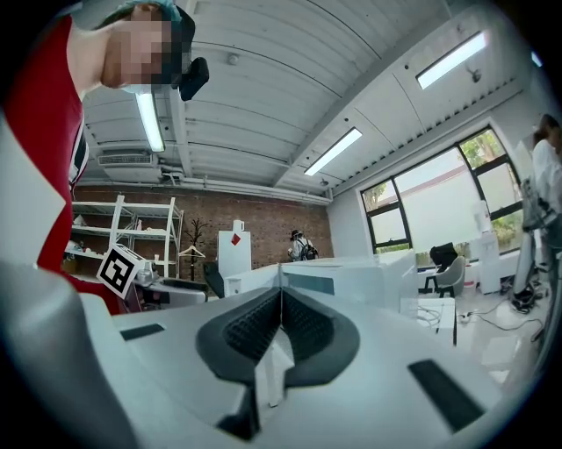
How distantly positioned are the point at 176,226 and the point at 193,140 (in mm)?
1526

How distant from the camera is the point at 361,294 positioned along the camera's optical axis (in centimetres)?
20.2

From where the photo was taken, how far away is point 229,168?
98.04 inches

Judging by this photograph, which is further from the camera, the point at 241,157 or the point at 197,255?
the point at 241,157

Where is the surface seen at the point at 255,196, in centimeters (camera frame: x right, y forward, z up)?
(-58.9, 300.2, 60.2)

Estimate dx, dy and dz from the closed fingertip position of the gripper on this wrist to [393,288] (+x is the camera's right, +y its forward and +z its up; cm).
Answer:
(21.4, 8.0, -6.8)

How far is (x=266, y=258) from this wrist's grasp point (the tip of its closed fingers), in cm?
273.9

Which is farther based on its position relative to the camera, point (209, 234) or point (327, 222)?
point (327, 222)

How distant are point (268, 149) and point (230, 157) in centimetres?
70.8

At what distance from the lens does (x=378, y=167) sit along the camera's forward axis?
2.401 m

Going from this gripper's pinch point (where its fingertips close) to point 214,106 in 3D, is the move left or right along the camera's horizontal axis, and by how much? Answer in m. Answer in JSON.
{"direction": "left", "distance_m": 0.841}

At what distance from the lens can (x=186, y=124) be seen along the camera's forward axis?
4.561 feet

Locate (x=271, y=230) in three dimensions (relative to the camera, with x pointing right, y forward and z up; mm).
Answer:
(-218, 2962, -165)

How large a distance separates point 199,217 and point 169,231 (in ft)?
2.787

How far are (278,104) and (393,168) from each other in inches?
100.54

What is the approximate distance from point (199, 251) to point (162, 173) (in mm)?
1584

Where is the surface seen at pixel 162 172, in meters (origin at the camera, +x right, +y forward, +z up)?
(-2.150, 1.844, 0.919)

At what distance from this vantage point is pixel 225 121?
1502 millimetres

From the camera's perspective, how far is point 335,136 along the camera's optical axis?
187.3 centimetres

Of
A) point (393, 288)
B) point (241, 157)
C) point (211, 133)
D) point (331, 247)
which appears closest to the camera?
point (393, 288)

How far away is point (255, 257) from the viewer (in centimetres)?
263.7

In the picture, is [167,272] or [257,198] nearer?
[167,272]

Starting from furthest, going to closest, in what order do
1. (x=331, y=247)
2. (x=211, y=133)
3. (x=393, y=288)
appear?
1. (x=331, y=247)
2. (x=211, y=133)
3. (x=393, y=288)

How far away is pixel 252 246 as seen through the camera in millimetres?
2677

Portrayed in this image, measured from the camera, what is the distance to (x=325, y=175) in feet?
9.785

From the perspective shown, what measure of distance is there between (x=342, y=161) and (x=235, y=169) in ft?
7.265

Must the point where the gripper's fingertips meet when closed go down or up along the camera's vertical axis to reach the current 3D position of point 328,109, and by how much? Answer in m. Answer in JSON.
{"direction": "up", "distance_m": 1.601}
